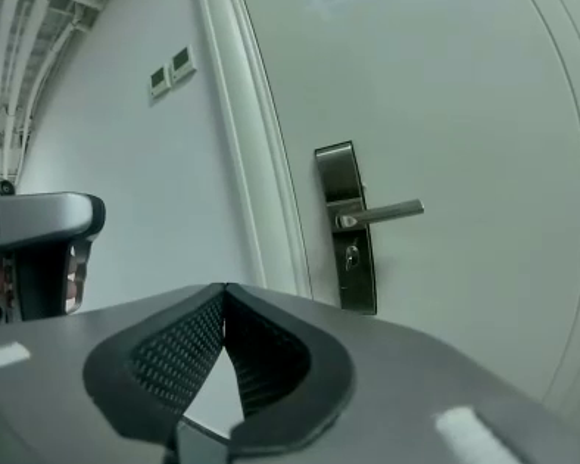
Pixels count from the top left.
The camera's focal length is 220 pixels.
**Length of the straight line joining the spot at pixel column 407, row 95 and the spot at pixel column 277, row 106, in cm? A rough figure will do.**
roughly 25 cm

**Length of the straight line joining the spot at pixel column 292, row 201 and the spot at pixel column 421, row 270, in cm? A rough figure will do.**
roughly 28 cm

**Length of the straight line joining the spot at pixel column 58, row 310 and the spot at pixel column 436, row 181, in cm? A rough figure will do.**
roughly 50 cm

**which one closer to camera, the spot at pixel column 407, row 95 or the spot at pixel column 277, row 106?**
the spot at pixel column 407, row 95

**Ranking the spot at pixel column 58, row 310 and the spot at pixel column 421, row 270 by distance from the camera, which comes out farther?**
the spot at pixel column 421, row 270

